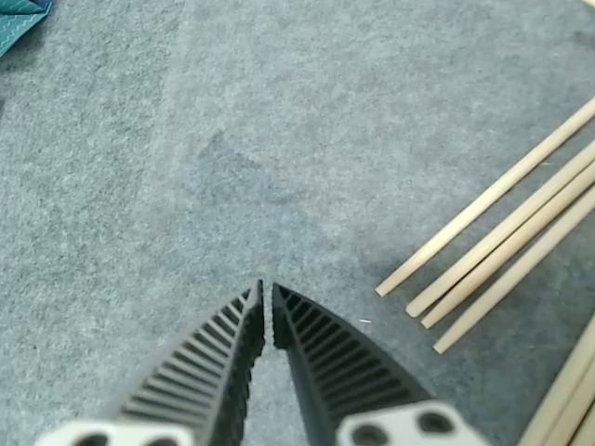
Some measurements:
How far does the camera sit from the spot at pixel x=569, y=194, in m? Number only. 0.160
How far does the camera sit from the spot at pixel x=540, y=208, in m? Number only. 0.163
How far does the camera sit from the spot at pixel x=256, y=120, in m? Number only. 0.231
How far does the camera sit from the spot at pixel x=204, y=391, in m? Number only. 0.086
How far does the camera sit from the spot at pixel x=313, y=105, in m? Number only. 0.221
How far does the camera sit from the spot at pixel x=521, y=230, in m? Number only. 0.163
